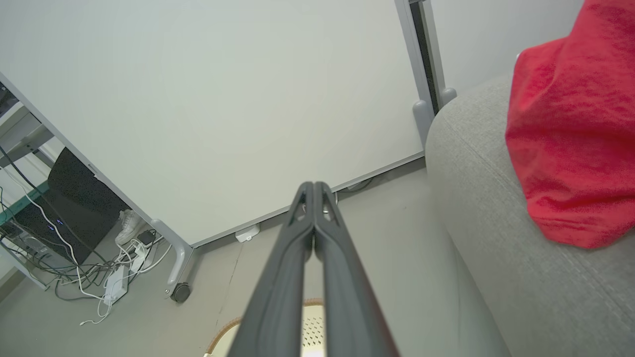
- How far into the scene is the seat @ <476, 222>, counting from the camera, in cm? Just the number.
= 28.7
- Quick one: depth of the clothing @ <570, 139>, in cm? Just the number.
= 16.7
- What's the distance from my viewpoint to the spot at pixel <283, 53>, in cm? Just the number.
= 58.7
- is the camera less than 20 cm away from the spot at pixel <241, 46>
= no
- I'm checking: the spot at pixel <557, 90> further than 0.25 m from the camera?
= no
